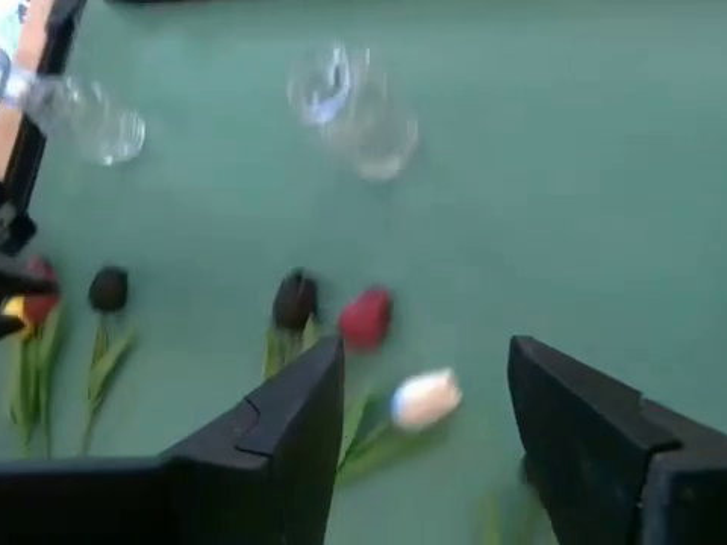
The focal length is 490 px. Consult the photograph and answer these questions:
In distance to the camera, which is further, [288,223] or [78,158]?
[78,158]

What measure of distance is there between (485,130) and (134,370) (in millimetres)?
387

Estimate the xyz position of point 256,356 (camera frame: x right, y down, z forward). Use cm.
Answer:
(-8.8, 7.0, 41.7)

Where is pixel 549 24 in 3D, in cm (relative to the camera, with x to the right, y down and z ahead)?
(13.5, -18.0, 34.7)

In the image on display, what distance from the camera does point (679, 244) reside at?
286 millimetres

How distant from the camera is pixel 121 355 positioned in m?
0.49

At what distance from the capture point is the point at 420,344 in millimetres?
353

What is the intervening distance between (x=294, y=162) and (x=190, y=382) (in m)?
0.22

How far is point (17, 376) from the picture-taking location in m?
0.53

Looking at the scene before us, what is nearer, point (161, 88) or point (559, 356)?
point (559, 356)

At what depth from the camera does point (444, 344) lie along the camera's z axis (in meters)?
0.34

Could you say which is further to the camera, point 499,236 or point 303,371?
point 499,236

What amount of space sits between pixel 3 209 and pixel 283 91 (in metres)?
0.24

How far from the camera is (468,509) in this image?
0.32 metres

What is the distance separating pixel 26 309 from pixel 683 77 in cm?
62.1

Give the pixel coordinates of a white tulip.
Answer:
[426,397]

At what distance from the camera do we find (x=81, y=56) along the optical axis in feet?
2.04

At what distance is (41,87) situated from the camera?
46.2 centimetres
